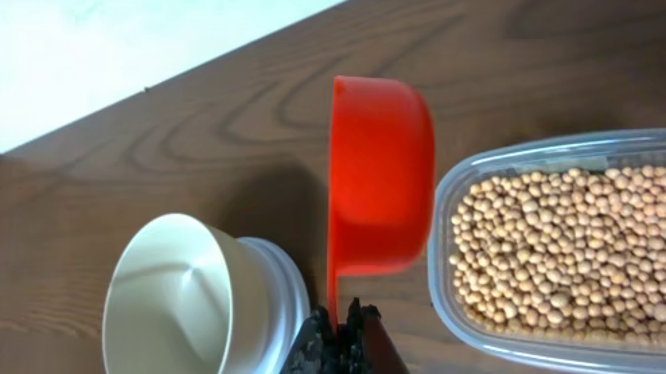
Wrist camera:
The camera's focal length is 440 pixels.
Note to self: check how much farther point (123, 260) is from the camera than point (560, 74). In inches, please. 3.1 inches
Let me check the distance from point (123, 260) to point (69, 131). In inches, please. 18.9 inches
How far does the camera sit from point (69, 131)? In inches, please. 29.9 inches
